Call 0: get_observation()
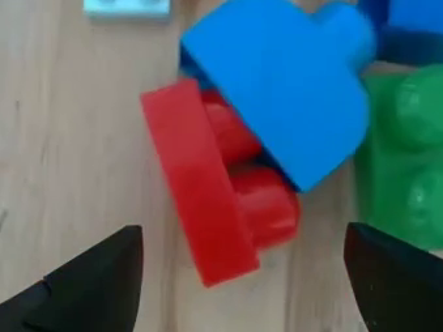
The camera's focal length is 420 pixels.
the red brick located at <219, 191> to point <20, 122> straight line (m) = 0.083
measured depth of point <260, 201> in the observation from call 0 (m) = 0.135
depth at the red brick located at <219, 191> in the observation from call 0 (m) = 0.130
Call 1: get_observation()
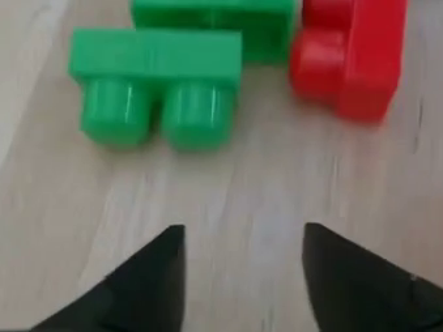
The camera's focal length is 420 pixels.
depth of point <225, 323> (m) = 0.150
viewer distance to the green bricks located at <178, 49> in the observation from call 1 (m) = 0.151
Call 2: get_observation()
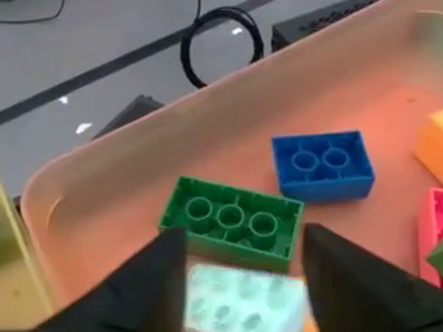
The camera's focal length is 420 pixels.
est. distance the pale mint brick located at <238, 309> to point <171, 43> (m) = 1.562
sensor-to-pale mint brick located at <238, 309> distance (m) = 0.171
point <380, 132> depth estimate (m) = 0.256
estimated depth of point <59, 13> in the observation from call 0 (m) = 0.160
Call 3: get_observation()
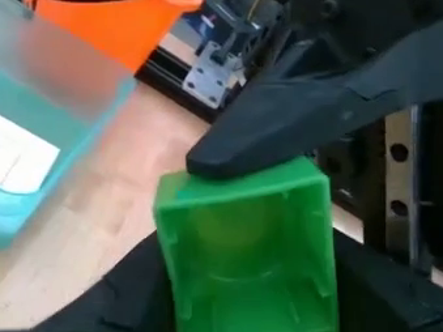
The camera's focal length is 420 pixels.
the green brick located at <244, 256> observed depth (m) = 0.086
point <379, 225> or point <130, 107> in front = point <379, 225>
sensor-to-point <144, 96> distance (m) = 0.472
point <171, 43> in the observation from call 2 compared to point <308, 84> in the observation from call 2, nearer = point <308, 84> in the observation from call 2
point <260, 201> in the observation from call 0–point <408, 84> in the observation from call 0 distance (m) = 0.060
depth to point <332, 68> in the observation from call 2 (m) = 0.250
